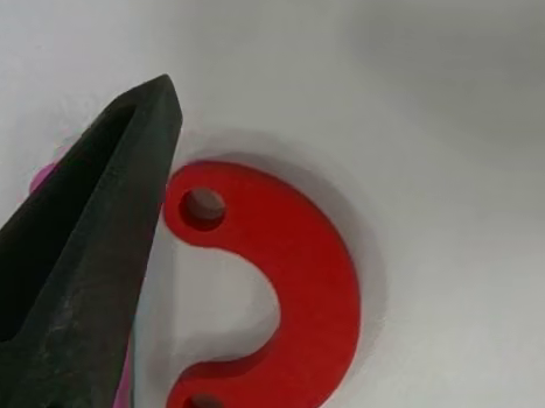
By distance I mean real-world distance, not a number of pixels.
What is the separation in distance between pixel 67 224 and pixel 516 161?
0.10 metres

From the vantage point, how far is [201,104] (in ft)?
0.55

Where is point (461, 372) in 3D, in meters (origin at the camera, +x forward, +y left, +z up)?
(0.180, -0.046, -0.041)

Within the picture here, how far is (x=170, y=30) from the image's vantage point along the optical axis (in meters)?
0.16

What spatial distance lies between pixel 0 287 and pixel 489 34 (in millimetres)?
107

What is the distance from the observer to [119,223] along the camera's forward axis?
10.2 centimetres

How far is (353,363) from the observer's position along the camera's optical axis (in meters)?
0.18

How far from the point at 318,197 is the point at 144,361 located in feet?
0.20

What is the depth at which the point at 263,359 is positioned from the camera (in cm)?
17.9

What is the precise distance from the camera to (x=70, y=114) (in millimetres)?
174

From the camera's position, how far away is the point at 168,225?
171 mm

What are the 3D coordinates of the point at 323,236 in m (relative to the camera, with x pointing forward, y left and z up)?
(0.165, -0.012, -0.007)

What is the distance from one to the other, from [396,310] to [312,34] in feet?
0.22

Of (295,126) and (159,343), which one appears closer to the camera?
(295,126)

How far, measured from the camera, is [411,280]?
6.87 inches

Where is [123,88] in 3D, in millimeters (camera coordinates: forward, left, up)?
(170, 31, 25)

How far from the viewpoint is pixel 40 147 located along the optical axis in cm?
17.8

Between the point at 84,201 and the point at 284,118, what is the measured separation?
74 mm

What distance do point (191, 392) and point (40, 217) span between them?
0.328 ft

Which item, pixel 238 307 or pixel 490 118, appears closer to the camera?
pixel 490 118
